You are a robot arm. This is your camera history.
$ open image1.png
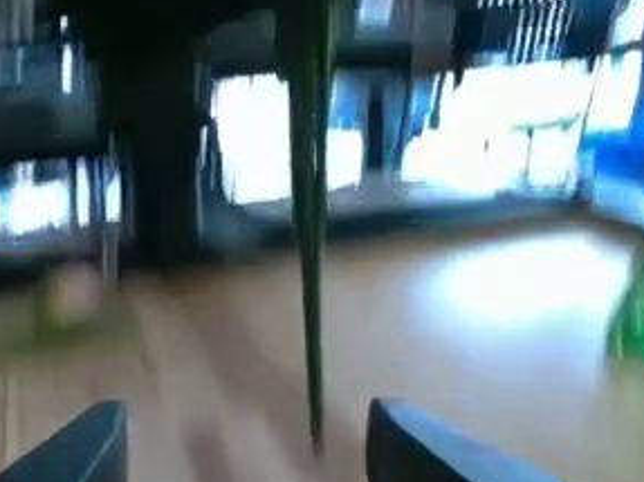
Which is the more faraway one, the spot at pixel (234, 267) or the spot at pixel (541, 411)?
the spot at pixel (234, 267)
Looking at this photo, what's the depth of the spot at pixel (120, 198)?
550 mm
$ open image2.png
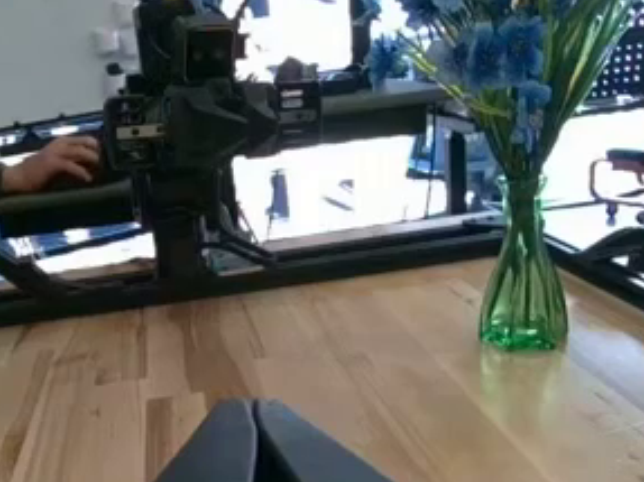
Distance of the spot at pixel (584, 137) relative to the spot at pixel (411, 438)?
3558 mm
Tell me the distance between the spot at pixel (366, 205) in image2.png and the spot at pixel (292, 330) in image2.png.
3047 mm
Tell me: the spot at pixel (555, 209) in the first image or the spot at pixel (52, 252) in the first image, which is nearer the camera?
the spot at pixel (52, 252) in the first image
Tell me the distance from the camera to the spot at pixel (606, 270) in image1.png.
573 mm
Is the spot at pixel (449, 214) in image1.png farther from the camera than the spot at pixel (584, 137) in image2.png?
no
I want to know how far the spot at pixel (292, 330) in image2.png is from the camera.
650 mm
